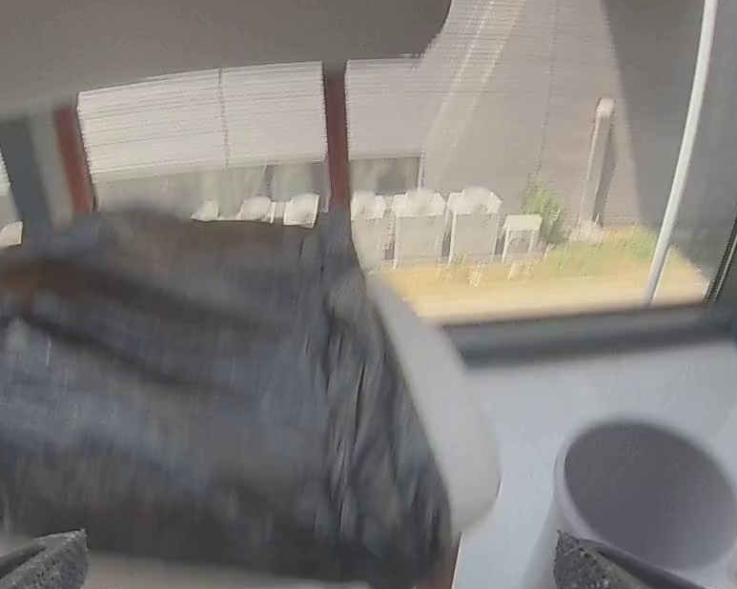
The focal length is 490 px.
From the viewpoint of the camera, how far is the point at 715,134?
942 millimetres

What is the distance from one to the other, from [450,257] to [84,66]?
778mm

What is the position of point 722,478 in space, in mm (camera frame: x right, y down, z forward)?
(407, 204, 485)

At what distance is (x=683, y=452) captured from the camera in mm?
550

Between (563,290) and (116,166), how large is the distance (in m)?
0.96

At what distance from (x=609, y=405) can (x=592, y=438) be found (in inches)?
16.66

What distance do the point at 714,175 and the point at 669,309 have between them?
33.0 centimetres

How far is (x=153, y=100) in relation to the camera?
0.76 meters

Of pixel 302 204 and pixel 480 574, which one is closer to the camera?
pixel 480 574

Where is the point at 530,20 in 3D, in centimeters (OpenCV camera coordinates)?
(28.9, -47.1, 78.4)

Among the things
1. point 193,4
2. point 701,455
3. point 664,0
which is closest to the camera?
point 193,4

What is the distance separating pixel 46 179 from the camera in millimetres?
624

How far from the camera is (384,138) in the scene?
0.86 metres

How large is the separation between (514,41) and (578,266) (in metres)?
0.50

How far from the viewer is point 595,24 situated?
80.0cm

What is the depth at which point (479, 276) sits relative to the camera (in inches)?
40.82

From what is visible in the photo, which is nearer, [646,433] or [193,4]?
[193,4]

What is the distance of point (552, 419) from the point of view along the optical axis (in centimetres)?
89.8

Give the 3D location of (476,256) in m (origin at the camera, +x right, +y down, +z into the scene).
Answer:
(0.221, -0.076, 1.010)

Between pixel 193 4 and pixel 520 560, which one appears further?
pixel 520 560

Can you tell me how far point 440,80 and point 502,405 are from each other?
604 mm

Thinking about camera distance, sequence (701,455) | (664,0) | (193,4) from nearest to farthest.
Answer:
(193,4) → (701,455) → (664,0)

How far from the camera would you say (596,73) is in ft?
2.78
